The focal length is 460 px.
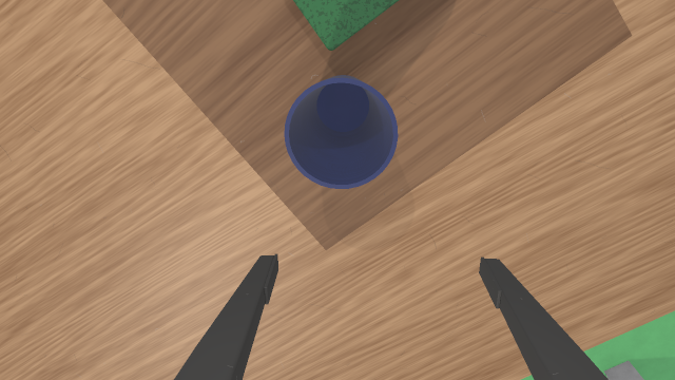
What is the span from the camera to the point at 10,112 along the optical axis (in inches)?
15.88

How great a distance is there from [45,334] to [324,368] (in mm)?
297

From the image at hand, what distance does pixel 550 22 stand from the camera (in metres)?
0.367

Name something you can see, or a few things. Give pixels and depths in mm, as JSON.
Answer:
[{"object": "cup", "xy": [341, 133], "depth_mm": 394}]

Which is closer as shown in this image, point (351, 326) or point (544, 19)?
point (544, 19)

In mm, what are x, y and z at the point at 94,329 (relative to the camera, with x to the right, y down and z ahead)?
(-255, 147, 483)

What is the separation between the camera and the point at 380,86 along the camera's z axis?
388mm

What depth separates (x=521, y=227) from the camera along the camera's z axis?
43.1cm

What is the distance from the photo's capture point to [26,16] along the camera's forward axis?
37.5 centimetres

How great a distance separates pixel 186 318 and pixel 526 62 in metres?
0.403

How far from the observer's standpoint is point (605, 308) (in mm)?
460

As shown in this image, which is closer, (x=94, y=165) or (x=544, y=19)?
(x=544, y=19)

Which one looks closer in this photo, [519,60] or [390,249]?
[519,60]

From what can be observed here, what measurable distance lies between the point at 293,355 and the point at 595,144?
1.171 ft

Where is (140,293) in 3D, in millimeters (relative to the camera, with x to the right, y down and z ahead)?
(-199, 105, 466)

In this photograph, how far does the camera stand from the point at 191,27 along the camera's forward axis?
37.5cm

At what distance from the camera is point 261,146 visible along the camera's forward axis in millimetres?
409

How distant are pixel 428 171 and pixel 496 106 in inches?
3.12
